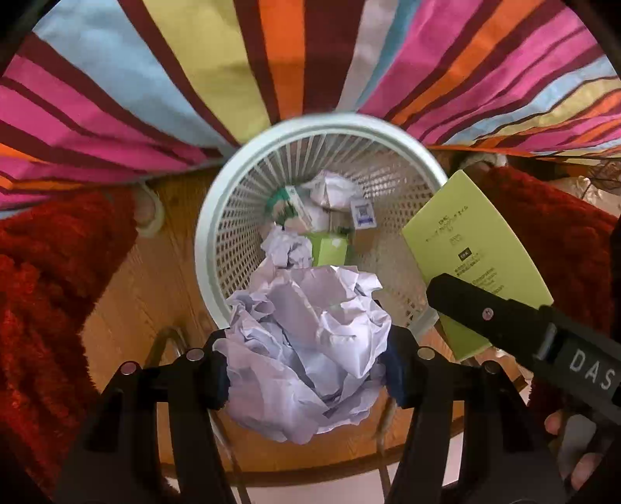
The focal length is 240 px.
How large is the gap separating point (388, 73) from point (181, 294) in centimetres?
46.4

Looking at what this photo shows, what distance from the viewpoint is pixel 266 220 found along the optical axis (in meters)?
0.355

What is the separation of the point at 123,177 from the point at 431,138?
34.0 centimetres

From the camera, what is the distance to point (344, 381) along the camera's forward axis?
0.247 feet

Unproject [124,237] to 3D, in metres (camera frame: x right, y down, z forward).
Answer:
(-0.225, -0.017, 0.225)

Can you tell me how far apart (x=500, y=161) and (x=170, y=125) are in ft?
1.748

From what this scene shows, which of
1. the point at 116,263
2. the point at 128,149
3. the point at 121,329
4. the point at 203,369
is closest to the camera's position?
the point at 203,369

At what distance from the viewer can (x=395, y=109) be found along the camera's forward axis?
0.152 metres

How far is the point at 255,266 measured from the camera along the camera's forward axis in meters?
0.310

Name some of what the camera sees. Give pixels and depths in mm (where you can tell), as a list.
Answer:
- green box [330,248]: 340 mm
- wooden floor [155,279]: 397 mm
- white mesh wastebasket [217,217]
- crumpled paper ball [307,349]: 79 mm
- carton [477,256]
- striped bedspread [155,78]: 67 mm

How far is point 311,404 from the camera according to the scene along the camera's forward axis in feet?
0.224

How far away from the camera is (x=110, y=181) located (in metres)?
0.177

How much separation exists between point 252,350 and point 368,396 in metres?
0.049

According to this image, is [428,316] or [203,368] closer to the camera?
[203,368]

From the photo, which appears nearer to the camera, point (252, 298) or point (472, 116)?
point (252, 298)

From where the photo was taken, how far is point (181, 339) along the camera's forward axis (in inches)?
16.63

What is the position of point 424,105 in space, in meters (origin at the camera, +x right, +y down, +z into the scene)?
(0.086, -0.110, 0.139)

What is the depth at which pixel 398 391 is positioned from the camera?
6.8 centimetres
